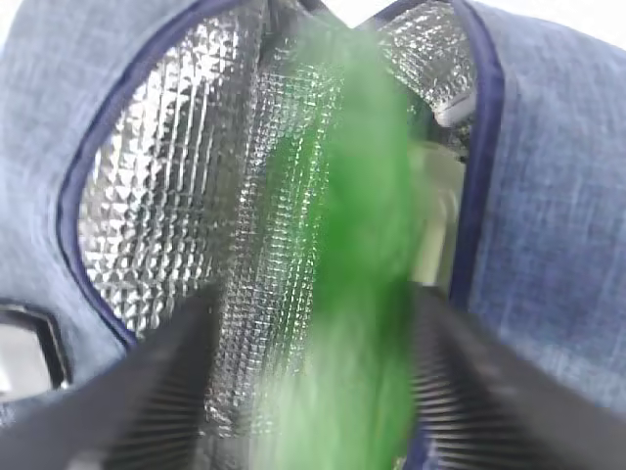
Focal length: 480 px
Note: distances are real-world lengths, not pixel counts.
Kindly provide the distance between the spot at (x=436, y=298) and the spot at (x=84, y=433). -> Approx. 71 millimeters
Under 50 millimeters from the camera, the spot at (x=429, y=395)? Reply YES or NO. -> NO
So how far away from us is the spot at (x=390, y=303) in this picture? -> Approx. 119 millimeters
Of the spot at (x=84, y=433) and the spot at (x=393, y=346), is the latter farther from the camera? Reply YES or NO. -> YES
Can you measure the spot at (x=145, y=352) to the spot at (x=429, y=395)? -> Approx. 53 millimeters
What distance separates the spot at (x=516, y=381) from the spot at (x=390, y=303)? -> Approx. 45 millimeters
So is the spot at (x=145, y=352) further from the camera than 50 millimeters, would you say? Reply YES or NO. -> YES
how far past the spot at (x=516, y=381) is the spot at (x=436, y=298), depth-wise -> Approx. 28 millimeters
